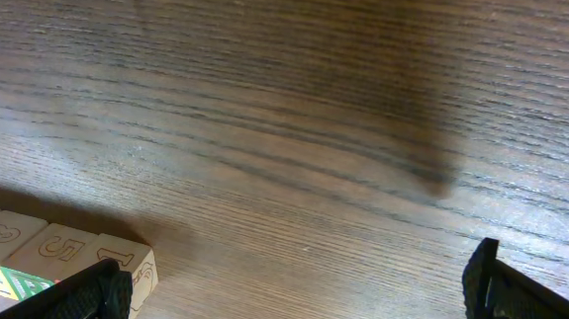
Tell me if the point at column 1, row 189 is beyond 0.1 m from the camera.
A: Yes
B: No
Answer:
A
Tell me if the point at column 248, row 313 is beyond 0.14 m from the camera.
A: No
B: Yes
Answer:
B
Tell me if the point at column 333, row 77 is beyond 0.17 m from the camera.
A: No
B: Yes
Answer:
A
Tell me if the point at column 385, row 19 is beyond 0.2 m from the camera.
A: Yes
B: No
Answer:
B
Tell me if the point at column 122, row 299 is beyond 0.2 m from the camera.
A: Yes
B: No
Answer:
B
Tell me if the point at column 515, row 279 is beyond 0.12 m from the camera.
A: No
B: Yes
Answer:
A
